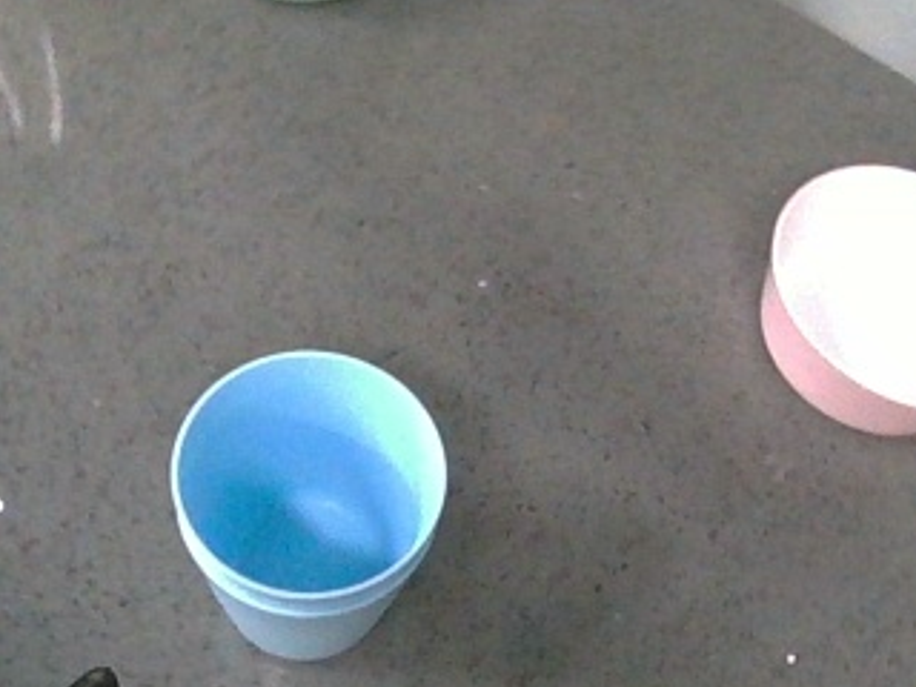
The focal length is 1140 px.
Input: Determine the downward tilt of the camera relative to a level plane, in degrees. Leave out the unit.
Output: 56
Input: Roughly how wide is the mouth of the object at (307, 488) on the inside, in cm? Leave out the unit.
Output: 7.0
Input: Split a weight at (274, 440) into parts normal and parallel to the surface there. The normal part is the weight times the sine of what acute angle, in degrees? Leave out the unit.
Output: 9
